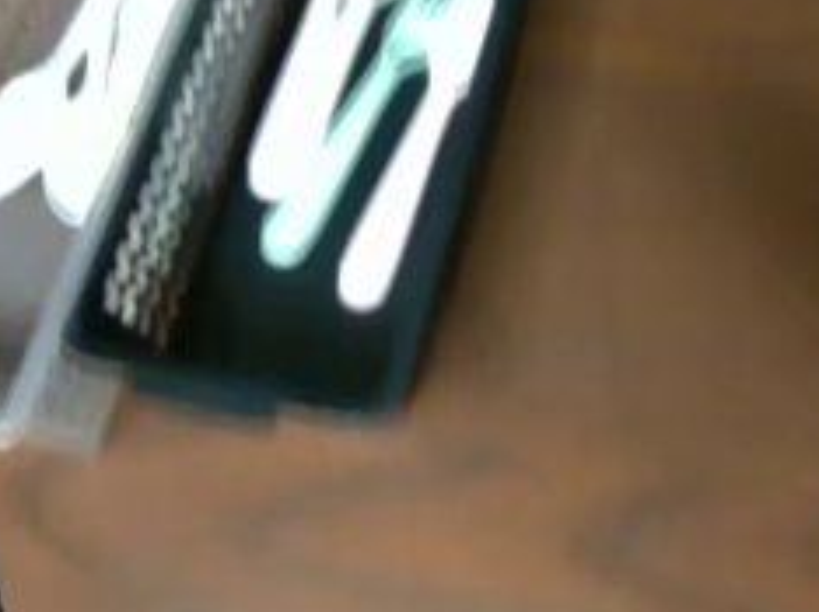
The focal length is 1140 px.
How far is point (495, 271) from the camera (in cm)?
49.7
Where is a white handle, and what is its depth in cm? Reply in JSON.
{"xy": [383, 225], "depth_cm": 49.6}
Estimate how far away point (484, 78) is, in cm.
46.5
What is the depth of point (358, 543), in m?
0.46
